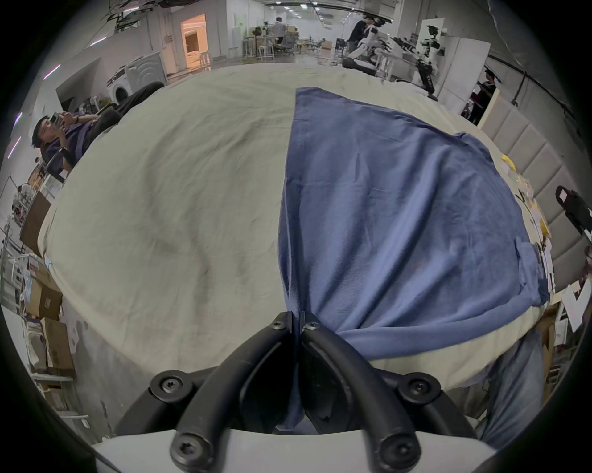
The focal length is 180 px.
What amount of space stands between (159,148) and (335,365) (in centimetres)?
45.9

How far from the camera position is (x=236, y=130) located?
0.928 ft

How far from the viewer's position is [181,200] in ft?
0.721

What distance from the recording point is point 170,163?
0.819 ft

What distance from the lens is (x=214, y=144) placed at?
0.867 feet

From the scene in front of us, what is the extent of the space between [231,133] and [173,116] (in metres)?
0.331

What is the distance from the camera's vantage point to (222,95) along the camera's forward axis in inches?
16.16

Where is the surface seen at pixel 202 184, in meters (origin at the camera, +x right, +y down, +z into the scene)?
(-0.138, -0.078, 0.228)

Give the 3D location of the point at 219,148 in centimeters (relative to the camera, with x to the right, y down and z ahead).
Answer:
(-13.0, -15.1, 25.7)

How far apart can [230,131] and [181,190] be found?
0.489ft

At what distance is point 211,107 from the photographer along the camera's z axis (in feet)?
1.183

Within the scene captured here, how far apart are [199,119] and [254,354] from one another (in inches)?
18.73

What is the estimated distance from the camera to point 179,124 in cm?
32.2

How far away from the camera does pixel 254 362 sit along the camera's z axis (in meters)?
0.062

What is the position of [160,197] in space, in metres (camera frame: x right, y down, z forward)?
(-0.220, -0.065, 0.224)

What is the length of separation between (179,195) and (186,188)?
1.4cm

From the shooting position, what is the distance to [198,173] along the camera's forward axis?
0.236 meters

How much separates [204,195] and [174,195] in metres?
0.058
